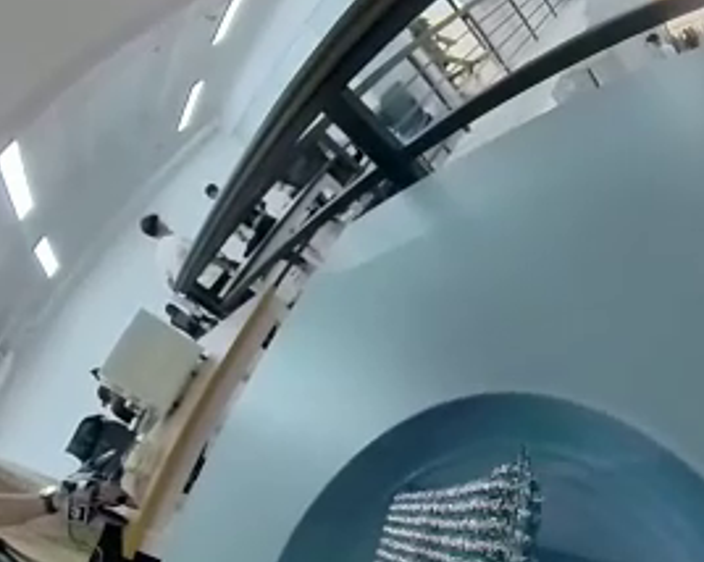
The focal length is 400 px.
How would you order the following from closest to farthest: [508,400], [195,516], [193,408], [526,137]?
1. [508,400]
2. [526,137]
3. [195,516]
4. [193,408]

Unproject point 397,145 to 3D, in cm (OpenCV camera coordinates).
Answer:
(7.8, -26.1, 77.6)

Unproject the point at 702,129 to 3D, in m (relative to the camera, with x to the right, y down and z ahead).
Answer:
(0.225, -0.121, 0.203)

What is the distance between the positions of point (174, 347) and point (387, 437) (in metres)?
1.366

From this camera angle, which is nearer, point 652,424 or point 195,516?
point 652,424

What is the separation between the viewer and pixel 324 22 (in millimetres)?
5016

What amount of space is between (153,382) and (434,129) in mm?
1176

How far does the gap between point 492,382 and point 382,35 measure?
58.3cm

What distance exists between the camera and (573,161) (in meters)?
0.305

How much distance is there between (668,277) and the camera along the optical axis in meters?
0.153

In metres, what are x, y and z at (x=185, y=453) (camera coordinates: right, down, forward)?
(-0.454, 0.417, 0.995)

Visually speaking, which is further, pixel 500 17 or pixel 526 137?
pixel 500 17

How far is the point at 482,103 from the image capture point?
605 mm

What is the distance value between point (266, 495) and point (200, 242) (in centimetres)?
127.0

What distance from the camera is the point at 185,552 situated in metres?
0.446

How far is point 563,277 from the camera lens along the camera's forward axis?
0.715 ft

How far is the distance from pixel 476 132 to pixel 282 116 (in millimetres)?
3053

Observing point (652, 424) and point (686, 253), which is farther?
point (686, 253)

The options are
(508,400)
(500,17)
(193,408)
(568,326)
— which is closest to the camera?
(508,400)

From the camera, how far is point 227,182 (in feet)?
3.704

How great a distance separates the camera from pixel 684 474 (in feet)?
0.234

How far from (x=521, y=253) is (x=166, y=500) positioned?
1053mm

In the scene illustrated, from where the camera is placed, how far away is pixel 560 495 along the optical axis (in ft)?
0.387
